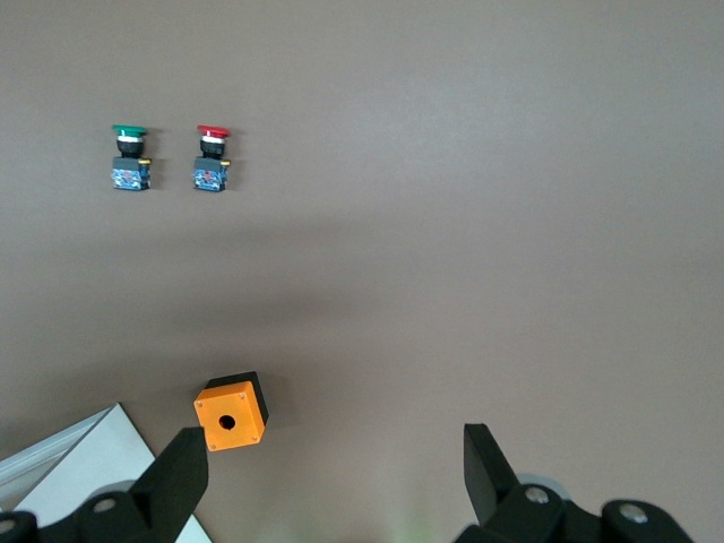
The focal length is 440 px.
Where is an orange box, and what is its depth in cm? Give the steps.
Location: (230, 406)
Endpoints: (224, 376), (238, 446)
Size in the image = √((238 - 224)² + (446 - 376)²) = 71 px
Real size ≈ 9.8 cm
Depth = focal length · real size / size in the image = 440 · 9.8 / 71 = 60.7 cm
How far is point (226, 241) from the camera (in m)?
0.590
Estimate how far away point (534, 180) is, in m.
0.575
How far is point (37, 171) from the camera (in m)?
0.565
